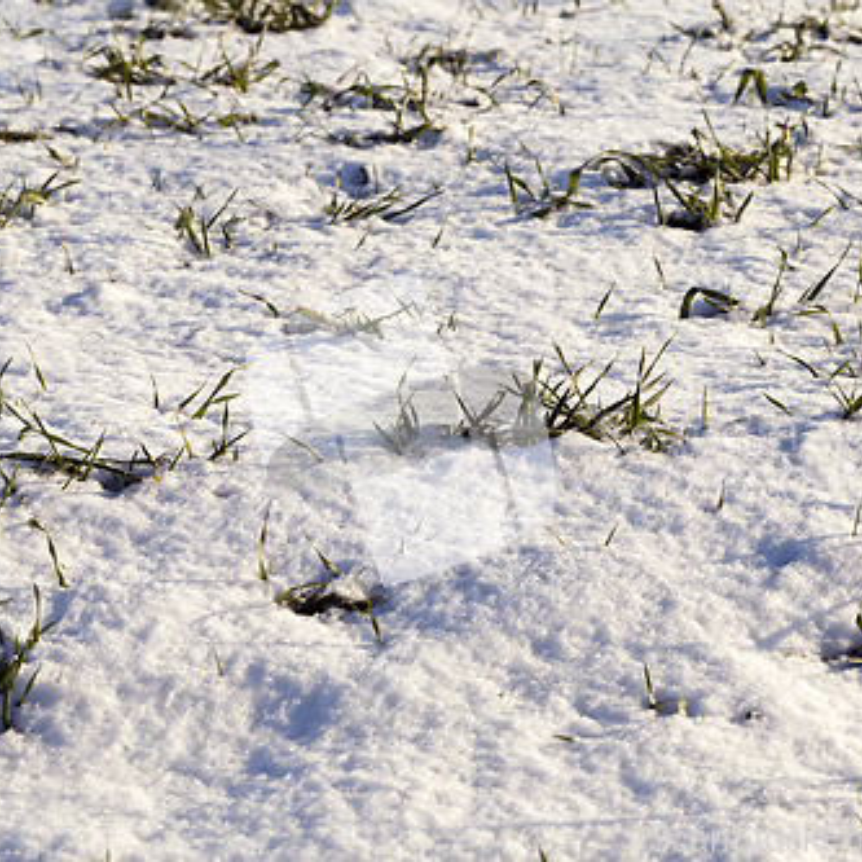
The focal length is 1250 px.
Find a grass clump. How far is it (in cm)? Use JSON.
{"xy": [705, 172], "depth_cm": 126.4}
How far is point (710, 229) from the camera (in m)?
1.170
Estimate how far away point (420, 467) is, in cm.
87.0
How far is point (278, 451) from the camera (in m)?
0.880
